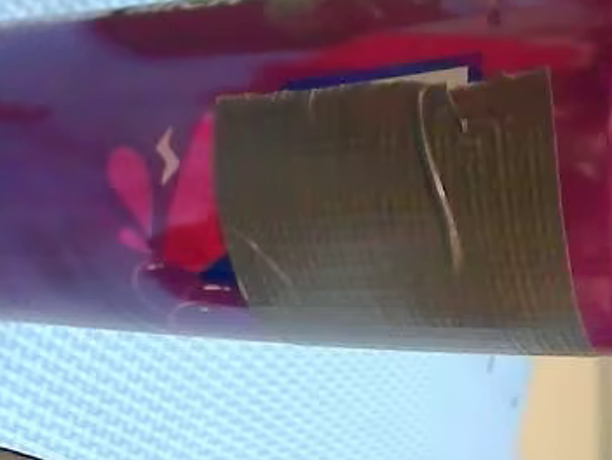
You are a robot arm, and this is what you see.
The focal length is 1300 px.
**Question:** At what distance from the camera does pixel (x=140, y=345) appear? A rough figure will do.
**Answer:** 41cm

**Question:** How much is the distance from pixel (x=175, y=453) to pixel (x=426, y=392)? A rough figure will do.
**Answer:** 23cm

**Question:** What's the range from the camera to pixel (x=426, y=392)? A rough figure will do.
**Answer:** 64cm

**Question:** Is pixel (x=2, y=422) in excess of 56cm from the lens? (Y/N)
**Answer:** N

